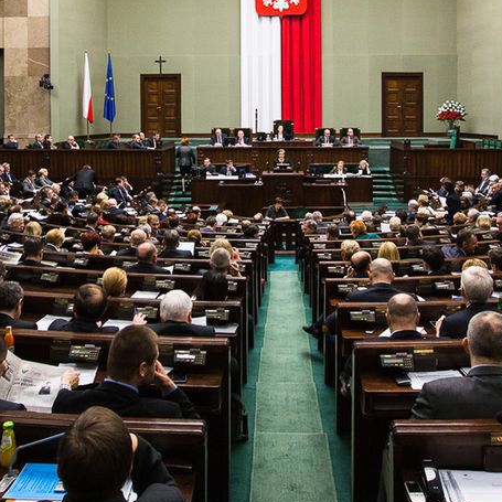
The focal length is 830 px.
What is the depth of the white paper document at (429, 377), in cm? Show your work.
Edges: (407, 378), (459, 375)
Real size: about 26.1 cm
Apparent size = sqrt((459 - 407)^2 + (378 - 375)^2) = 52 px
Depth = focal length * real size / apparent size = 830 * 26.1 / 52 = 416.6 cm
